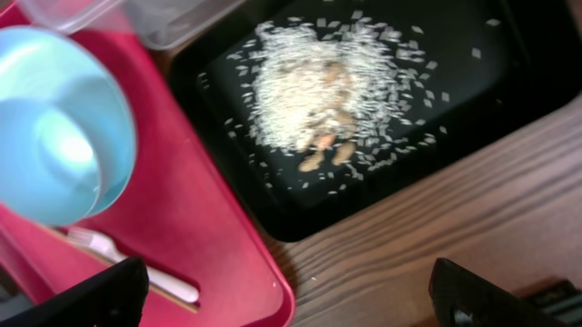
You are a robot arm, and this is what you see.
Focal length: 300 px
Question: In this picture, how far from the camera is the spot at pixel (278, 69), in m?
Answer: 0.259 m.

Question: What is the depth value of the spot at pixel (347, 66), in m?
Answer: 0.250 m.

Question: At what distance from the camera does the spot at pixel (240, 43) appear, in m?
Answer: 0.259 m.

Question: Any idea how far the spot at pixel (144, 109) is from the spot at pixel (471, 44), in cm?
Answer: 29.8 cm.

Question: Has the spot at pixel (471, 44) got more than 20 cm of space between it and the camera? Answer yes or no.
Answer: Yes.

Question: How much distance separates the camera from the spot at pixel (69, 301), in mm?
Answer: 64 mm.

